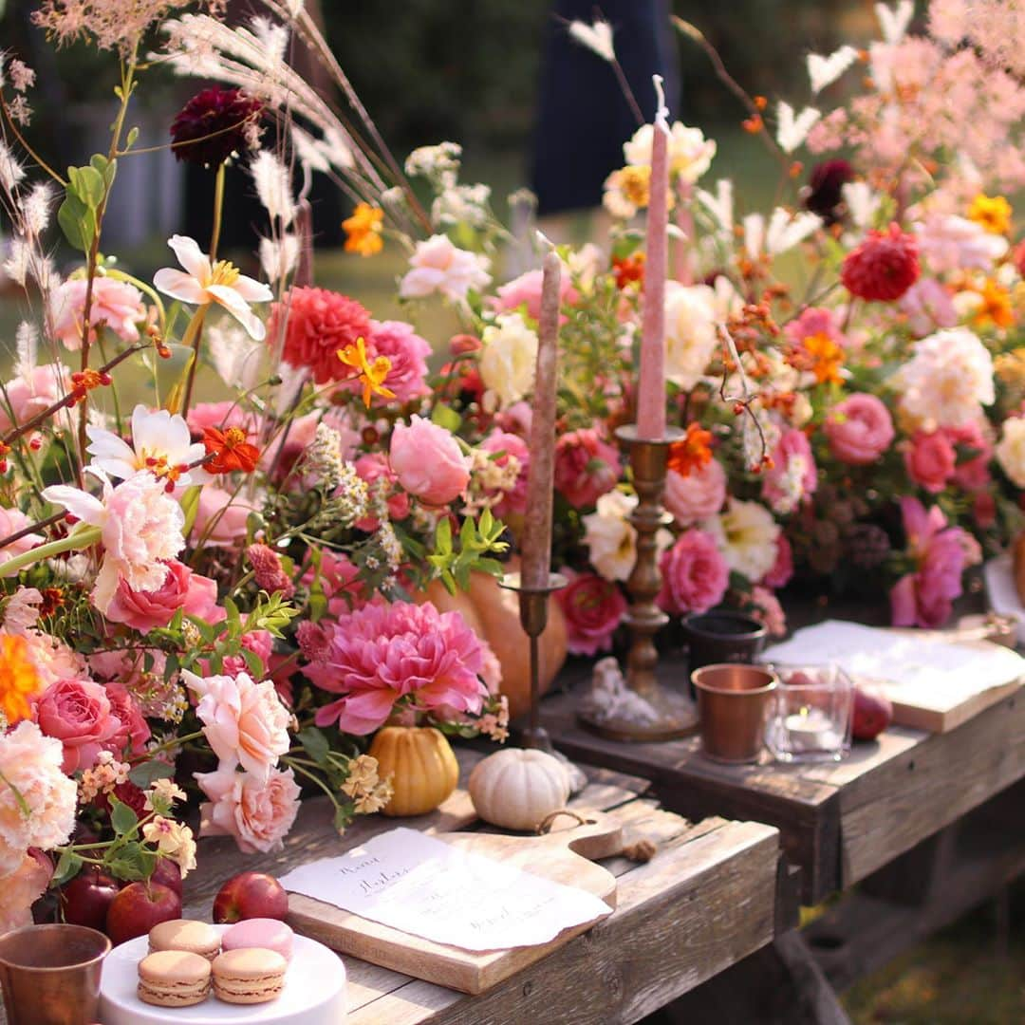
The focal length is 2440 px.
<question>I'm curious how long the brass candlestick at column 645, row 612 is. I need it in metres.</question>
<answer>The longest measurement of the brass candlestick at column 645, row 612 is around 0.25 metres.</answer>
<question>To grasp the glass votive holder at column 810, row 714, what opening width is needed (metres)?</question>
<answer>The glass votive holder at column 810, row 714 has a width of 0.06 metres.</answer>
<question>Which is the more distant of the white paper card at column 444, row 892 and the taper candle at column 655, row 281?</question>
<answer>Between the white paper card at column 444, row 892 and the taper candle at column 655, row 281, the greater distance from the camera belongs to the taper candle.</answer>
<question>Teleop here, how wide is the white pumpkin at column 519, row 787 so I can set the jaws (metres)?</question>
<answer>A grasp on the white pumpkin at column 519, row 787 requires a jaw opening of about 0.07 metres.</answer>
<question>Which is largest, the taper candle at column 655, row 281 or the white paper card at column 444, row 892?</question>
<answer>Out of the taper candle at column 655, row 281 and the white paper card at column 444, row 892, the one that is bigger in person is the taper candle.</answer>
